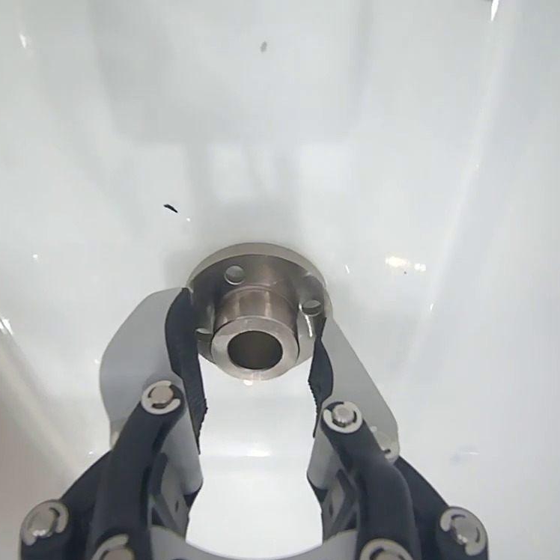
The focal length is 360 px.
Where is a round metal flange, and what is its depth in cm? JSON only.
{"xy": [262, 299], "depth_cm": 11.9}
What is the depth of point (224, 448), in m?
0.20
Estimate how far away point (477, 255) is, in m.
0.12
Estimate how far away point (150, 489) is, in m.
0.07
